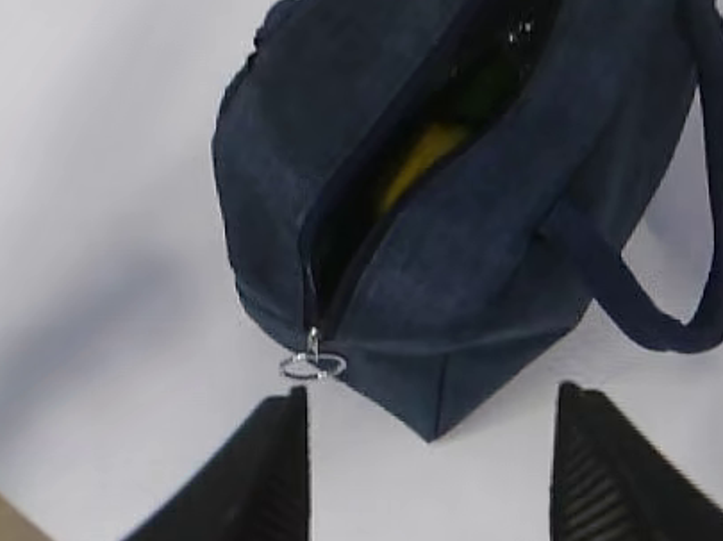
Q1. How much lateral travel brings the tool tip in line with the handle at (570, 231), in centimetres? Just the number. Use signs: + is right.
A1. +5.2

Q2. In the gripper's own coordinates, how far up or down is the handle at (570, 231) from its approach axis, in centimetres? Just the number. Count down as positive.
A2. +4.1

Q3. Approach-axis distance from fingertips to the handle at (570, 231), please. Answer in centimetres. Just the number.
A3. 17.9

